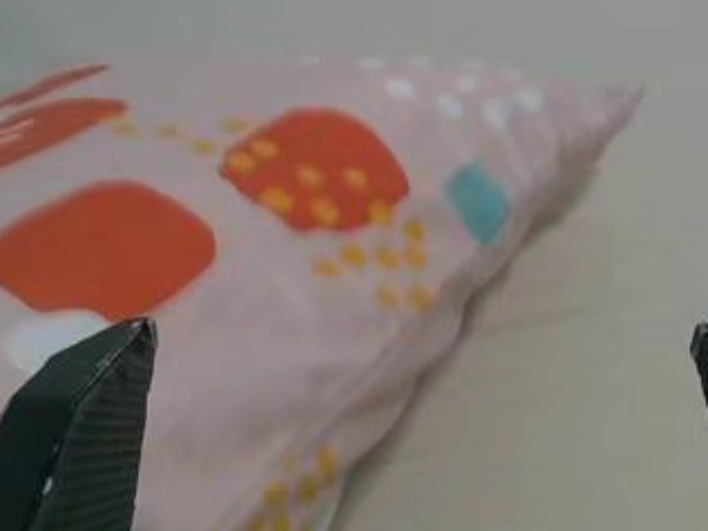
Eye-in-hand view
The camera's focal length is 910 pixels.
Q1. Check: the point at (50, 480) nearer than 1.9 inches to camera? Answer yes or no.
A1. no

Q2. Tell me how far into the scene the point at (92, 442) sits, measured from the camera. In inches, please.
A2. 3.5

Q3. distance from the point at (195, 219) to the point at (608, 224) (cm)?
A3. 23.2

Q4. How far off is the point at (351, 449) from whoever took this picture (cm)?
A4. 27.3

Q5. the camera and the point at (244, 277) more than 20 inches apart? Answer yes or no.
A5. no

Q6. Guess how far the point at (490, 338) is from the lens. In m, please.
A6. 0.392

